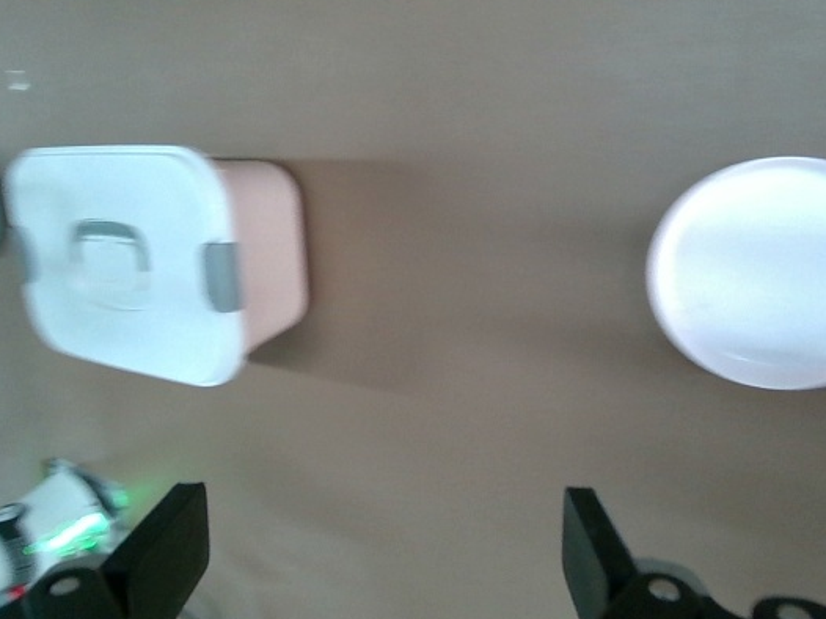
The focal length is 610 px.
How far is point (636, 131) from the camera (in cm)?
50.7
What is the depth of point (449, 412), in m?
0.656
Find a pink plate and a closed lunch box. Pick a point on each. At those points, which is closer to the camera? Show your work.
Pink plate: at (789, 275), depth ~ 47.1 cm
Closed lunch box: at (131, 324), depth ~ 63.6 cm
Comparison: 47.1 < 63.6
Closer to the camera: pink plate
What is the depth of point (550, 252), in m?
0.565
